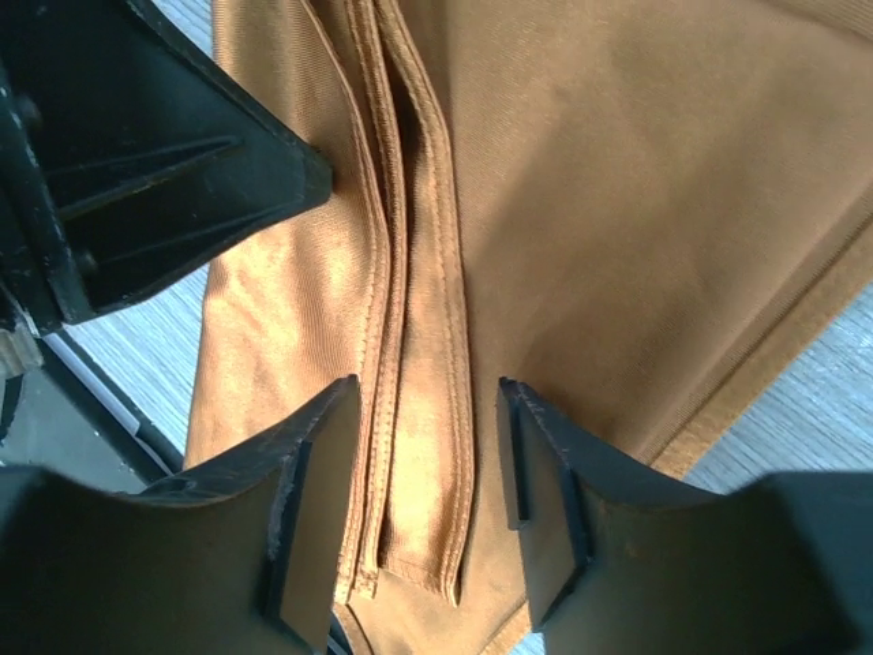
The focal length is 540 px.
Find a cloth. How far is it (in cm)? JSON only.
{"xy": [602, 204], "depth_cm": 13.0}
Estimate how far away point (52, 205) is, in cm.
9.1
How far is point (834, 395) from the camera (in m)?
0.122
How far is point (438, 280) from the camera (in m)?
0.155
